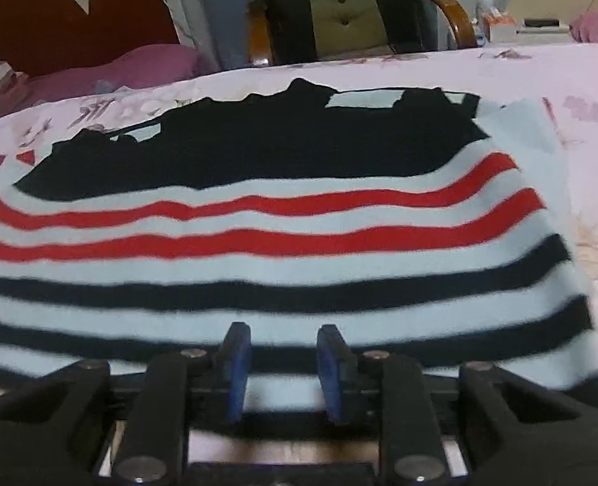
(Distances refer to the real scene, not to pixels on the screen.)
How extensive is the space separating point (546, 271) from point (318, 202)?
5.56 inches

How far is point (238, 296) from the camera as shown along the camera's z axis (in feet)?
0.803

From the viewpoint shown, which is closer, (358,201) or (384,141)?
(358,201)

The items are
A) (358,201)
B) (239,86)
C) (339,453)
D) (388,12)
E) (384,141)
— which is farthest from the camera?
(388,12)

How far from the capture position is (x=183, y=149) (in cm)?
38.4

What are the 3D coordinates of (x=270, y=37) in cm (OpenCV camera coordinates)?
(-7.1, -52.1, 111.3)

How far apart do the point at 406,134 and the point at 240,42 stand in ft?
4.622

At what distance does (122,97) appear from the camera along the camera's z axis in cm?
50.1

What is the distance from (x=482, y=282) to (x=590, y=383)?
0.255ft

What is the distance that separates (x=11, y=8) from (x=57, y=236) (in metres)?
1.906

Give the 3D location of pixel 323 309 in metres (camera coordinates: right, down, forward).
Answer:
(0.012, 0.033, 0.233)

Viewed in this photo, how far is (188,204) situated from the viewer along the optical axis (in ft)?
1.008

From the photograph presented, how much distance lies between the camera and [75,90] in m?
1.515

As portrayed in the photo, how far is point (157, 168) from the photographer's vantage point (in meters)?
0.359

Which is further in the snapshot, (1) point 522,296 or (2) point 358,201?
(2) point 358,201

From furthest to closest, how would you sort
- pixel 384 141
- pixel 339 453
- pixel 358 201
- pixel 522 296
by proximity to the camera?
1. pixel 384 141
2. pixel 358 201
3. pixel 522 296
4. pixel 339 453

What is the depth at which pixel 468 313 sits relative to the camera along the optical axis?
0.713 ft

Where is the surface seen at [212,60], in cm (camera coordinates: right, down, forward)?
(-32.9, -69.1, 167.3)

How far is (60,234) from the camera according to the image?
0.309 metres

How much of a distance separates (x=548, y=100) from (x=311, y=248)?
0.866ft

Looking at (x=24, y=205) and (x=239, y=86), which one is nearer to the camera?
(x=24, y=205)

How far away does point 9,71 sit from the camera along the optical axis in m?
1.497

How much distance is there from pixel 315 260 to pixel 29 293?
0.625 feet
